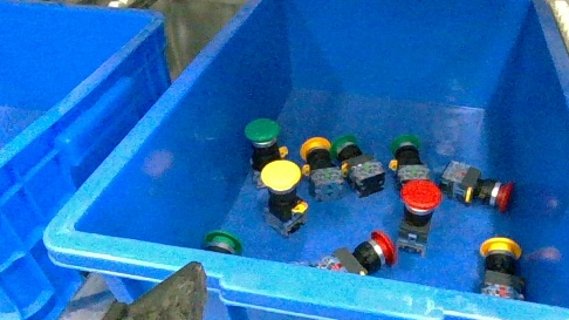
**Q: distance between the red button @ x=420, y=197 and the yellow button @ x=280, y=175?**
13.9cm.

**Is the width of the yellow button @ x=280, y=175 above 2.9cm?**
Yes.

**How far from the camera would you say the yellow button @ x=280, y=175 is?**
46.3cm.

